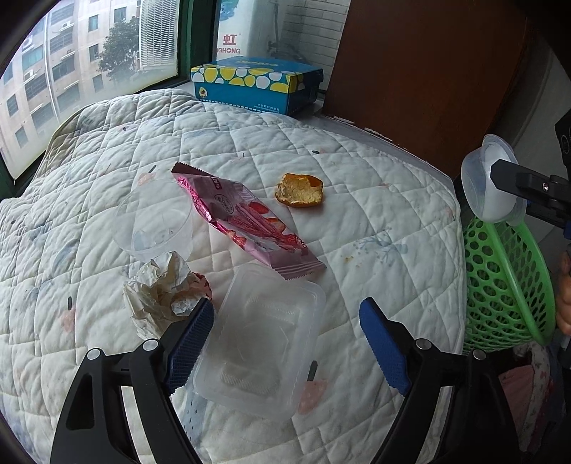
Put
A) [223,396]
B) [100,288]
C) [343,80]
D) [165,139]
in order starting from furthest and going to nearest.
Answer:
[343,80], [165,139], [100,288], [223,396]

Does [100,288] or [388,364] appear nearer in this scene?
[388,364]

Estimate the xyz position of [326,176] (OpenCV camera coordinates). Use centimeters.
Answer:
(4.9, -7.8, 24.9)

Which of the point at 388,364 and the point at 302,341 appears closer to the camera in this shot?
the point at 388,364

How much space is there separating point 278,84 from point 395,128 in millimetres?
222

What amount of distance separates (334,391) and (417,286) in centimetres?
12.3

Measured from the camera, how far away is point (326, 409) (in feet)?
0.38

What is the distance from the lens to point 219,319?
0.476 feet

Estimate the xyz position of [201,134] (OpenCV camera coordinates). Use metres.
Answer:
(-0.121, -0.159, 0.276)

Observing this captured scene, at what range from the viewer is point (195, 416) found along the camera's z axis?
0.10 metres

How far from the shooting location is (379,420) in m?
0.11

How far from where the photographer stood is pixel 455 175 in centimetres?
32.0

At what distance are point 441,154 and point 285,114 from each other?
297 mm

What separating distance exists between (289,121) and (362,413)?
37.8 centimetres

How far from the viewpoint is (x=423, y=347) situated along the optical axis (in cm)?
6.5

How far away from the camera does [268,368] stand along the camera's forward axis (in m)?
0.13

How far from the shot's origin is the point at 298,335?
0.480 ft
